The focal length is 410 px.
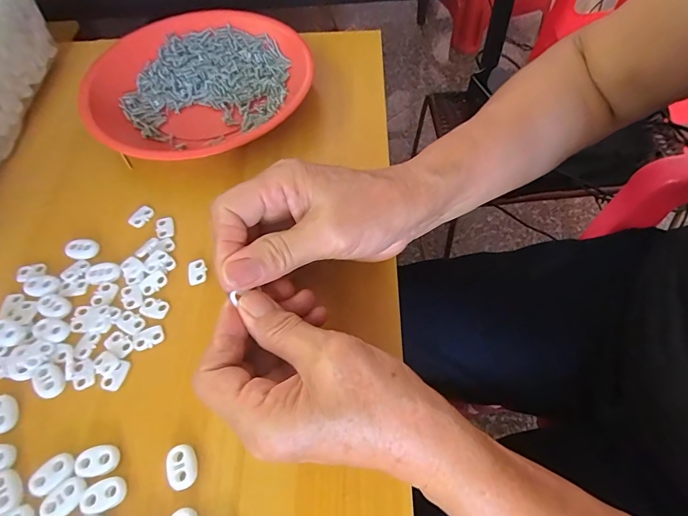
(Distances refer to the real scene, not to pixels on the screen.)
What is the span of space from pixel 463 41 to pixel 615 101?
41.92 inches

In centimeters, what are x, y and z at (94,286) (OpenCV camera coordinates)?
(-17.0, 2.0, 29.8)

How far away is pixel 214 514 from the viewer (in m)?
0.22

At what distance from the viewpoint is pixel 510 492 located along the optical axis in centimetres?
17.7

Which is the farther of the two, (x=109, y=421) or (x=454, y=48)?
(x=454, y=48)

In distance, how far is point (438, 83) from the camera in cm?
116.8

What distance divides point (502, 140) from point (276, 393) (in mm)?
226

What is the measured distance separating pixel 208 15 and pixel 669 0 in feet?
1.25

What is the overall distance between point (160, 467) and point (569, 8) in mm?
1155

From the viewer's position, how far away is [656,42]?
25.2cm

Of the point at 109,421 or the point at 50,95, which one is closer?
the point at 109,421

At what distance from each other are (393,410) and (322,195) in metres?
0.12

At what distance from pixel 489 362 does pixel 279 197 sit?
272 millimetres

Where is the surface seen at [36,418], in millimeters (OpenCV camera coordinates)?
(-180, 95, 257)

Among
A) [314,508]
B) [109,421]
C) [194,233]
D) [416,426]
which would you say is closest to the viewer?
[416,426]

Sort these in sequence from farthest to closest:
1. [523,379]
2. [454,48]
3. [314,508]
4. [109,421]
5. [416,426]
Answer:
1. [454,48]
2. [523,379]
3. [109,421]
4. [314,508]
5. [416,426]

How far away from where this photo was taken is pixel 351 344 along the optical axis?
0.636 ft

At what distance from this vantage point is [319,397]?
18.2cm

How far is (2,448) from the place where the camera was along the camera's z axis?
24.5 cm

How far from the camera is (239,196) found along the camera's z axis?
22.8 cm

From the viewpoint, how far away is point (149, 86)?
398 millimetres

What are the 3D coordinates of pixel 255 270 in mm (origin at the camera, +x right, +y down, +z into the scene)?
(-46, 7, 224)

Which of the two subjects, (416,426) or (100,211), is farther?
(100,211)
